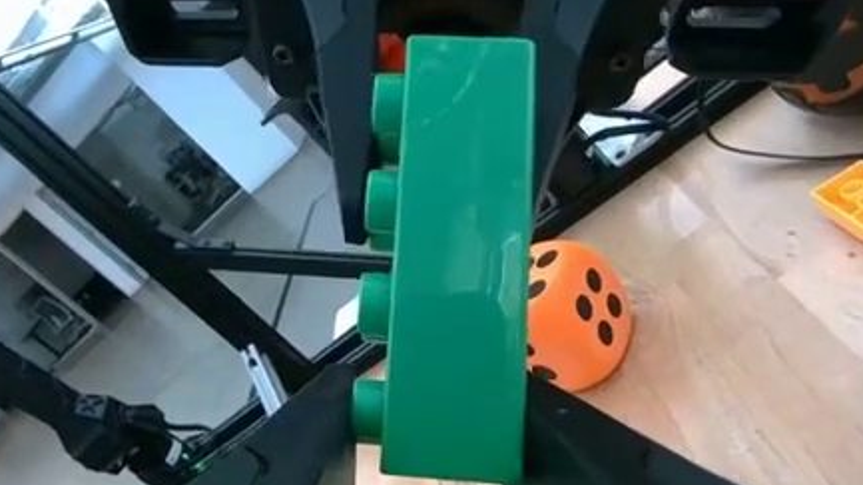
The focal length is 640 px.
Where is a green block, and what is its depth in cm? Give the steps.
Location: (447, 434)
Edges: (436, 478), (452, 39)
Apparent size = √((452 - 436)² + (478 - 39)²) = 439 px
Real size ≈ 6.3 cm
Distance from the camera = focal length × real size / apparent size = 640 × 6.3 / 439 = 9.2 cm
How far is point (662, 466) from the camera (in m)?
0.067
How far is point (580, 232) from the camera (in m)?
0.588
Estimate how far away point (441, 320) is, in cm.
8.8
